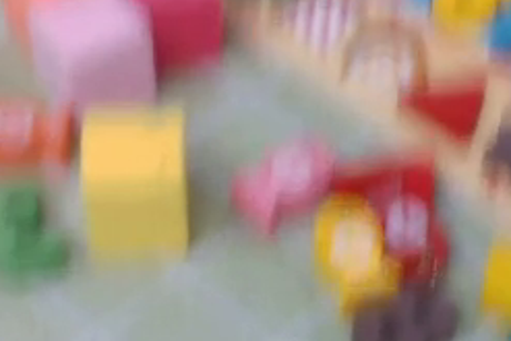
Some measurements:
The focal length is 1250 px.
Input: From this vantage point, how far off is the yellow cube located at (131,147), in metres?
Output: 0.431 m.
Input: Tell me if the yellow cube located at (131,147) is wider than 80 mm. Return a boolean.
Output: False
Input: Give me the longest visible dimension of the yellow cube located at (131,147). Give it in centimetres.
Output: 5.4 cm.
